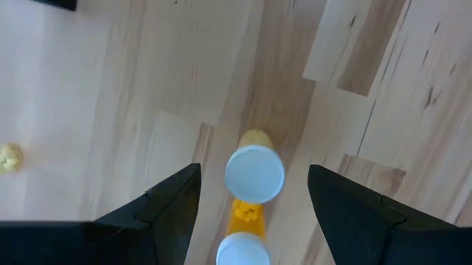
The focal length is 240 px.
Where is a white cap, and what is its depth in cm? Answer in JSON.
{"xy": [243, 249], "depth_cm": 11.0}
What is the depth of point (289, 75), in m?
0.149
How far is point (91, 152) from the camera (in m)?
0.169
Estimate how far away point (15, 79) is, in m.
0.163
